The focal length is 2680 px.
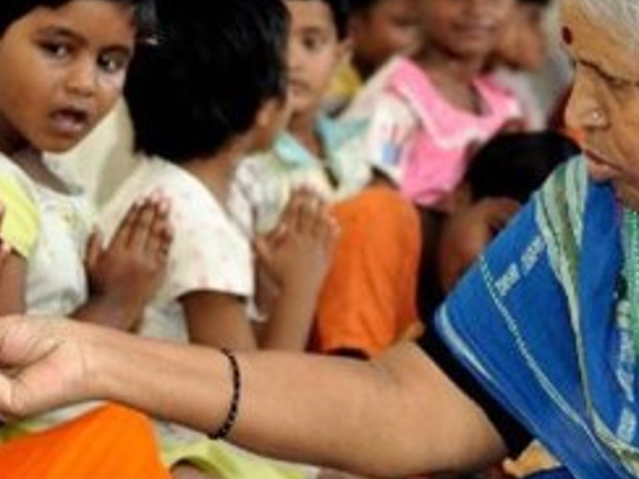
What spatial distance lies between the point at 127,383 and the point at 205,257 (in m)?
1.43

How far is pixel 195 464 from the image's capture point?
4.20 meters

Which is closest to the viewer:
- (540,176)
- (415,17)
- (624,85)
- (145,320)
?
(624,85)

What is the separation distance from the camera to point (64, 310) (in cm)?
396

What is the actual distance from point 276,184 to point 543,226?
6.26ft

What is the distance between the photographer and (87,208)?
4.11 meters

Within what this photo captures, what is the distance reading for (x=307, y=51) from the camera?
537 centimetres

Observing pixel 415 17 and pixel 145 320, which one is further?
pixel 415 17

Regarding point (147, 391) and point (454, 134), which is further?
point (454, 134)

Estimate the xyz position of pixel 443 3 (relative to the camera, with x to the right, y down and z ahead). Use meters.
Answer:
(0.30, -0.56, 6.42)

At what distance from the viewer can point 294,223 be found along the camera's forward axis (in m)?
4.53

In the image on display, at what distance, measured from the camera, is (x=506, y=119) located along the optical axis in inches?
254

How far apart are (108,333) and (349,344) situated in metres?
2.13

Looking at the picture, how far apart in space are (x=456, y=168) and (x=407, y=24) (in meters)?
0.62

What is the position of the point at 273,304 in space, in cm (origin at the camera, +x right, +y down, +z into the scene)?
(-8, 11, 465)

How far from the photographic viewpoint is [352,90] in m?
6.31

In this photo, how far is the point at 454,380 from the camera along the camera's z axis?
3.26 meters

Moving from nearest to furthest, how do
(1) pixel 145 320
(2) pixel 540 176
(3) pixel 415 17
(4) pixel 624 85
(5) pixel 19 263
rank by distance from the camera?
(4) pixel 624 85, (5) pixel 19 263, (1) pixel 145 320, (2) pixel 540 176, (3) pixel 415 17

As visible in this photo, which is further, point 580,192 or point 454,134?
point 454,134

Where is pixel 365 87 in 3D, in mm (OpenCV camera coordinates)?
(106, -350, 6175)

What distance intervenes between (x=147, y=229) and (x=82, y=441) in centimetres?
33

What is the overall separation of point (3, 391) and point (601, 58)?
72cm

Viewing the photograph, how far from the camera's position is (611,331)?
3.06m
